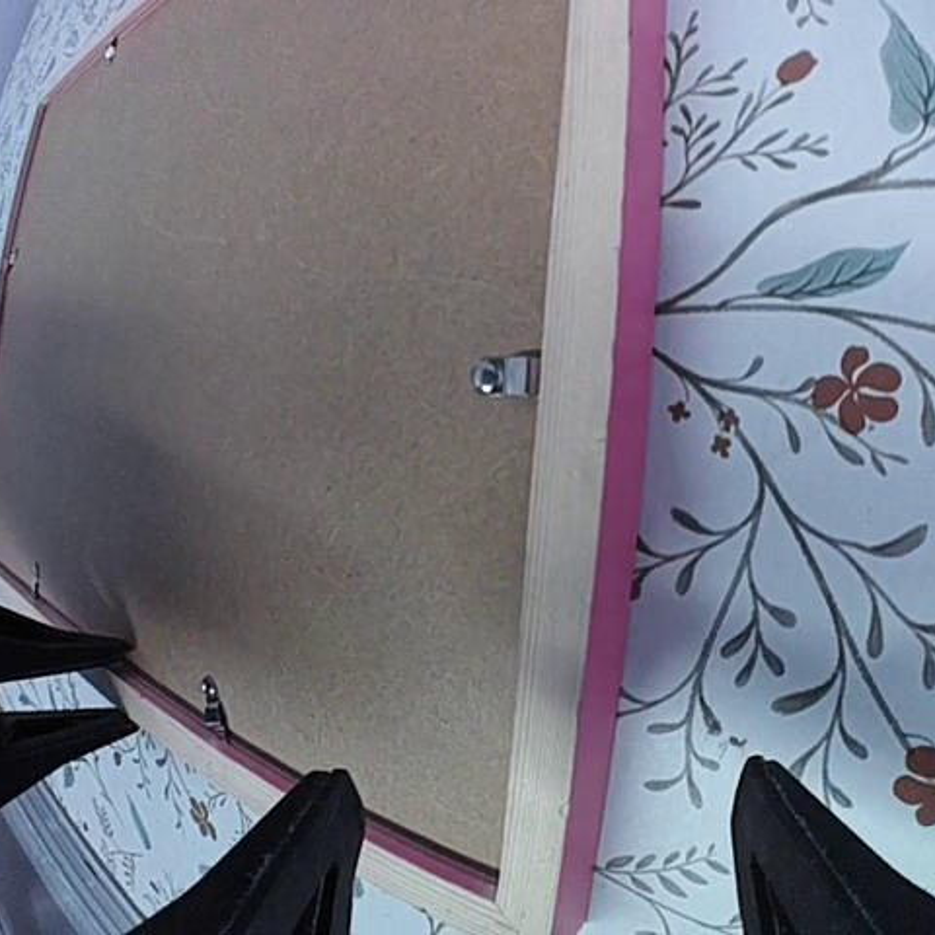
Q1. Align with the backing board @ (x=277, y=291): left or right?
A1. left

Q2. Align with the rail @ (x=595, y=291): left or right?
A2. right

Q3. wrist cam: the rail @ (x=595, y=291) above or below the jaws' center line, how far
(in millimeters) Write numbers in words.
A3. sixty-five millimetres up

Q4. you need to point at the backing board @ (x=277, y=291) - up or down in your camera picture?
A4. up

